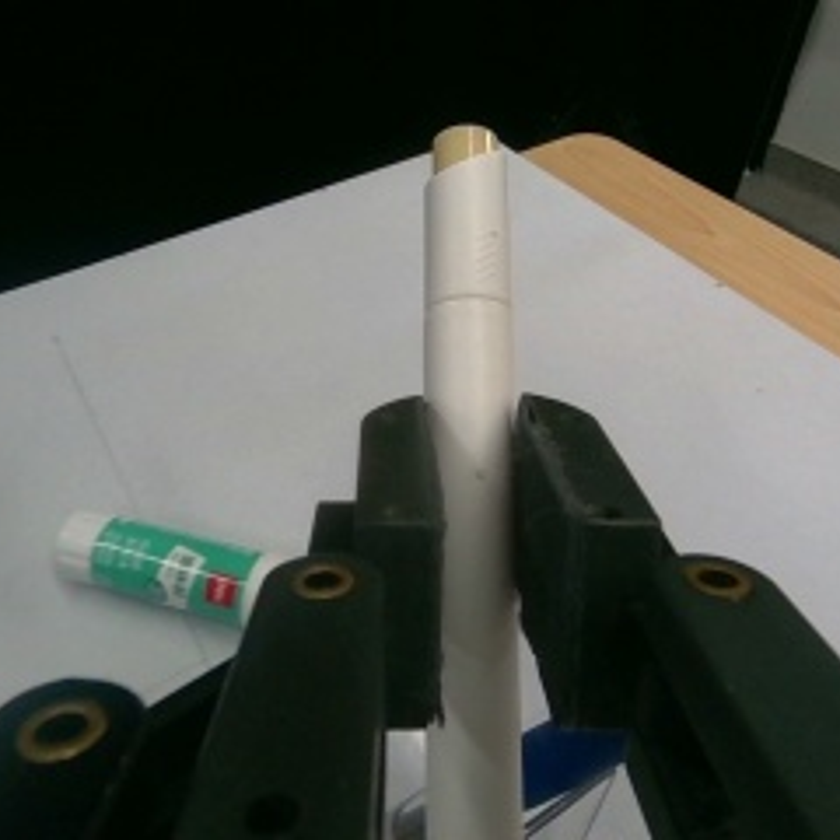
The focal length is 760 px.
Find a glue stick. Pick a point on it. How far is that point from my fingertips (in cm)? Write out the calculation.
Where the fingertips would meet: pixel (464, 463), depth ≈ 11.2 cm
Glue stick: pixel (152, 568), depth ≈ 24.9 cm
Ahead = object depth - fingertip depth = 24.9 - 11.2 = 13.7 cm
Right of the fingertips ≈ -9.1 cm
Down from the fingertips ≈ 4.3 cm
Distance = sqrt(ahead^2 + right^2 + down^2) = sqrt(13.7^2 + (-9.1)^2 + 4.3^2) = 17.0 cm
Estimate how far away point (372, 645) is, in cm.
6.1
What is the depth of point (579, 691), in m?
0.074
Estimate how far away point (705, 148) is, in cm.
120.8
